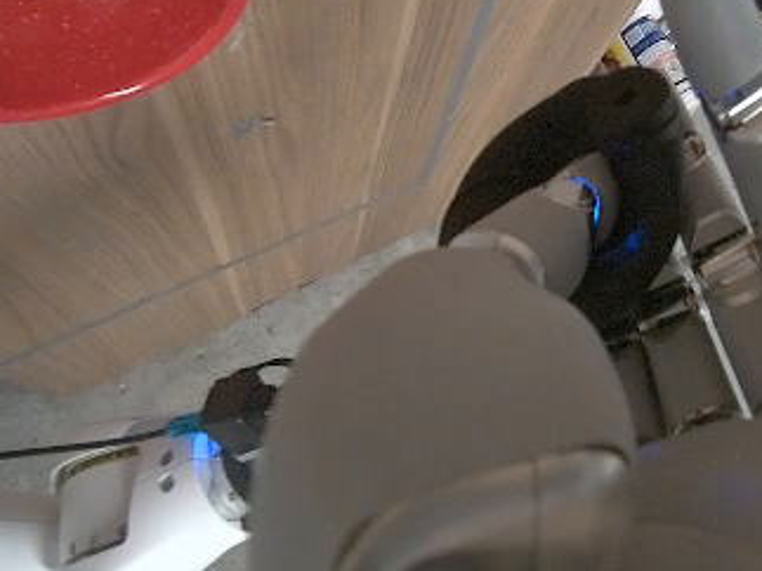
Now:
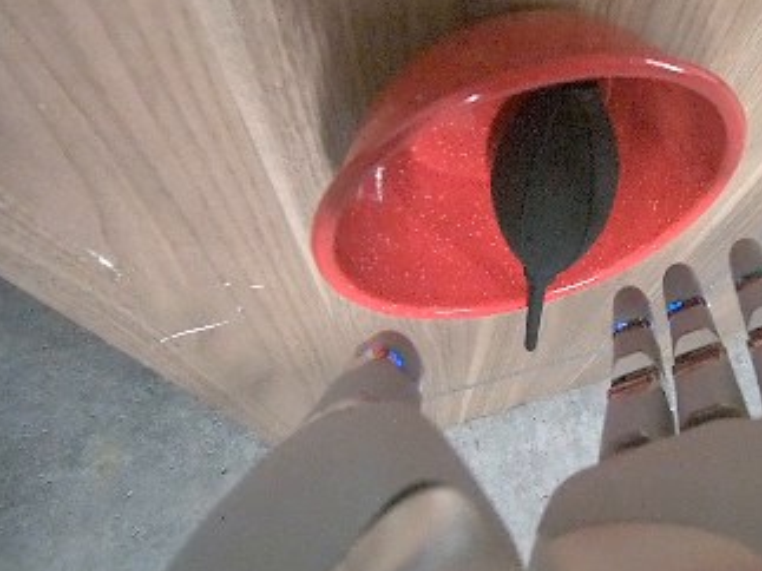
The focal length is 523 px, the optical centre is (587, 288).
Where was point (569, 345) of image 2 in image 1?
[325, 199]
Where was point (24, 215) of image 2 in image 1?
out of view
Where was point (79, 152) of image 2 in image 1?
out of view
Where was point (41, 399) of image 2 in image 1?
out of view
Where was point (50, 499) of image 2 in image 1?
out of view
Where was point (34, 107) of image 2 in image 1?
out of view
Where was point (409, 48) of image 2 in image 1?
out of view
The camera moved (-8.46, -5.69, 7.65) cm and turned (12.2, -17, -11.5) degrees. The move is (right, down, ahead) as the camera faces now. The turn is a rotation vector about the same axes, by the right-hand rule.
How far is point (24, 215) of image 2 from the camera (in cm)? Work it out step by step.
Match in image 1: out of view, so can't triangulate
Depth by eye ~ 18.8 cm
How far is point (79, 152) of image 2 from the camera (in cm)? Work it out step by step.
Match in image 1: out of view, so can't triangulate
Depth by eye ~ 17.2 cm
